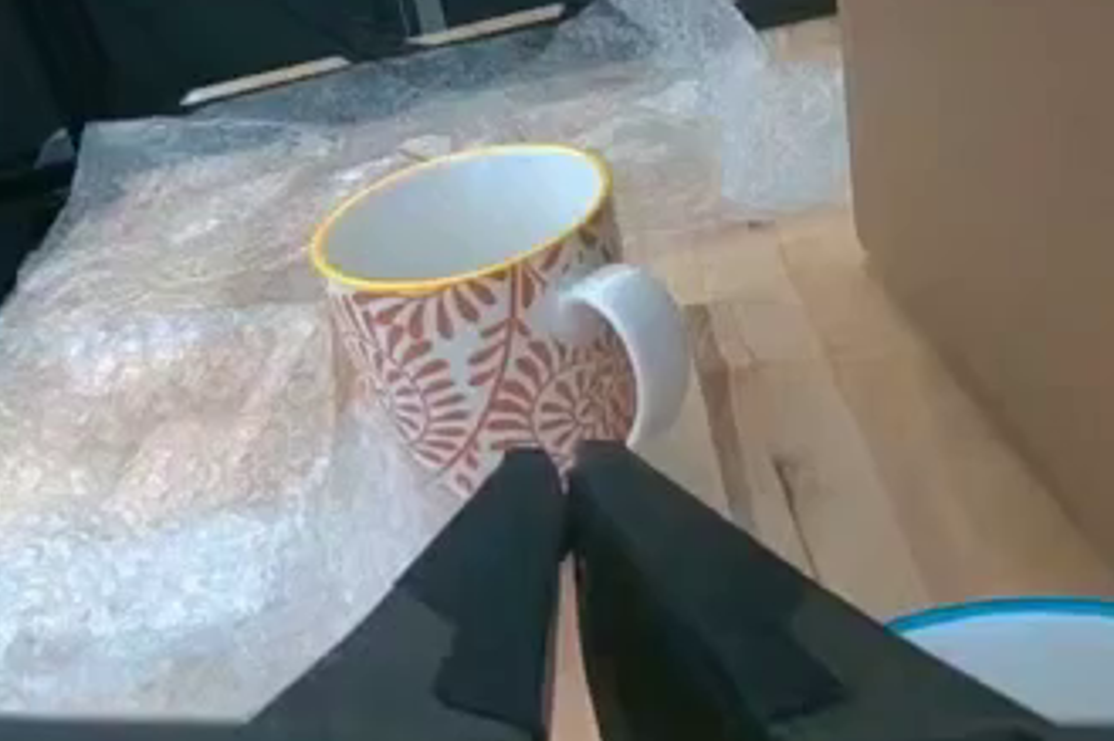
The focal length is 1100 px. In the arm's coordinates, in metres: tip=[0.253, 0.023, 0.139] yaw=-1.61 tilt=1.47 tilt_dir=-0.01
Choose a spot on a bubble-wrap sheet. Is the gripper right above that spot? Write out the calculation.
Bubble-wrap sheet: at (1, 529)
Going straight down, the gripper lands: below the image
Offset right in the image ≈ -0.198 m
Offset up in the image ≈ 0.199 m
Image right, in the arm's axes = (cos(yaw), sin(yaw)) = (cos(-1.61), sin(-1.61)) = (-0.039, -0.999)
Image up, in the arm's axes = (-sin(yaw), cos(yaw)) = (0.999, -0.039)
Move = offset right * image right + offset up * image up = -0.198 * (-0.039, -0.999) + 0.199 * (0.999, -0.039) = (0.207, 0.190) m
Target = tip + move = (0.253, 0.023) + (0.207, 0.190) = (0.460, 0.213) m
Distance to move = sqrt(0.207^2 + 0.190^2) = 0.281 m
Lined up (within 0.02 m)? 0.281 >= 0.02, so no
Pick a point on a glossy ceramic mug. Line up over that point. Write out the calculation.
Glossy ceramic mug: at (512, 343)
Going straight down, the gripper lands: below the image
Offset right in the image ≈ -0.014 m
Offset up in the image ≈ 0.148 m
Image right, in the arm's axes = (cos(yaw), sin(yaw)) = (cos(-1.61), sin(-1.61)) = (-0.039, -0.999)
Image up, in the arm's axes = (-sin(yaw), cos(yaw)) = (0.999, -0.039)
Move = offset right * image right + offset up * image up = -0.014 * (-0.039, -0.999) + 0.148 * (0.999, -0.039) = (0.148, 0.008) m
Target = tip + move = (0.253, 0.023) + (0.148, 0.008) = (0.401, 0.031) m
Distance to move = sqrt(0.148^2 + 0.008^2) = 0.148 m
Lined up before moving (within 0.02 m)? 0.148 >= 0.02, so no
